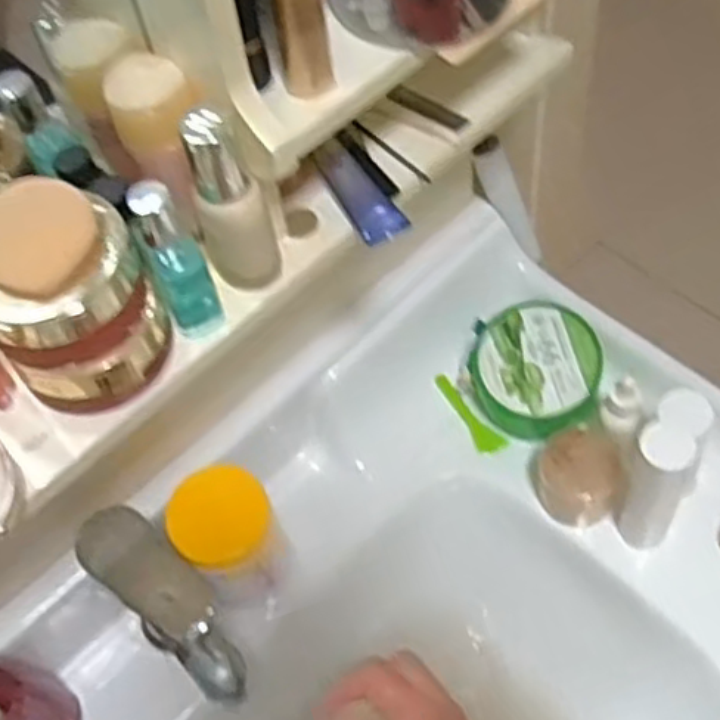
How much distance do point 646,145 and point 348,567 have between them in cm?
122.5

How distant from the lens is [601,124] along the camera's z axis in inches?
65.48

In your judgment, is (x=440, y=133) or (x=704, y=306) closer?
(x=440, y=133)

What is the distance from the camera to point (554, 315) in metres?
0.746

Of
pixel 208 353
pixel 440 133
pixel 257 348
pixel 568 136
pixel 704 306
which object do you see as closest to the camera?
pixel 208 353

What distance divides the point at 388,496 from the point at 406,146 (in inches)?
13.22

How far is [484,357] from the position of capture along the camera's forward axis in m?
0.751

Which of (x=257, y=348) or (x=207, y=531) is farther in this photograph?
(x=257, y=348)

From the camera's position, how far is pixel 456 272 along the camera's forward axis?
78.7 centimetres

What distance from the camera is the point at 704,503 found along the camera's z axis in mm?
727

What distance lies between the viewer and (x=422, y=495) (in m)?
0.785

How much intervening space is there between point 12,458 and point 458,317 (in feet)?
1.383

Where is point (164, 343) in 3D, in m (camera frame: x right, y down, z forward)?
(-0.098, -0.009, 0.477)

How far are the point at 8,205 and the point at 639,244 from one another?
1483 mm

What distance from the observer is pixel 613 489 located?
72.0cm

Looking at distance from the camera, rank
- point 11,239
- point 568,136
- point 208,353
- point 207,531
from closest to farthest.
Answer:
point 11,239
point 208,353
point 207,531
point 568,136

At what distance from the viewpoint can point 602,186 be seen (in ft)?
5.620

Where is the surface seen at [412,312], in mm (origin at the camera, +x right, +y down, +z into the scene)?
(44, -40, 775)

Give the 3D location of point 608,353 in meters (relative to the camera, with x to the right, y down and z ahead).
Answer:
(0.204, -0.006, 0.763)

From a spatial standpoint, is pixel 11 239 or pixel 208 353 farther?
pixel 208 353

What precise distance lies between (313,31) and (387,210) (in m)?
0.120

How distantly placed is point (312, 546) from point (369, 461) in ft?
0.266

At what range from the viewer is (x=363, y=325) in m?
0.759
